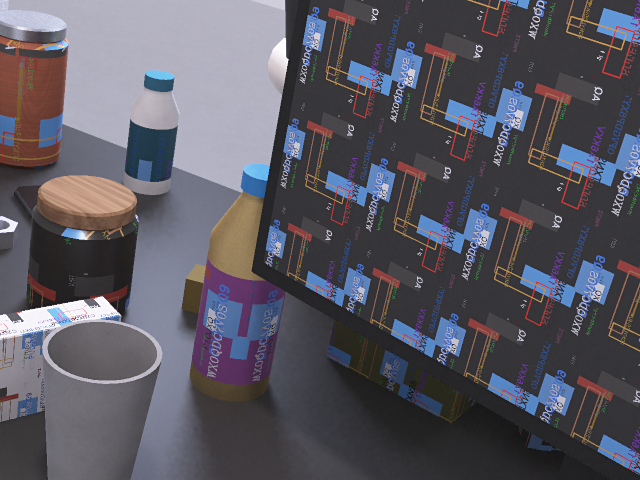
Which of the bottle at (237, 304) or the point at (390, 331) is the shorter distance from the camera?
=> the point at (390, 331)
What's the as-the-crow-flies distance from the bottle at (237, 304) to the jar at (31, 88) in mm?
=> around 430 mm
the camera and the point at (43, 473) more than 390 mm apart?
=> yes
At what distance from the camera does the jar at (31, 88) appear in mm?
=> around 1000 mm
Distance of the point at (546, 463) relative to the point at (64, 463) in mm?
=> around 357 mm
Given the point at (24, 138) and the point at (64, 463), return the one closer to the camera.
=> the point at (64, 463)
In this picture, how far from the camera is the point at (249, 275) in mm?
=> around 690 mm
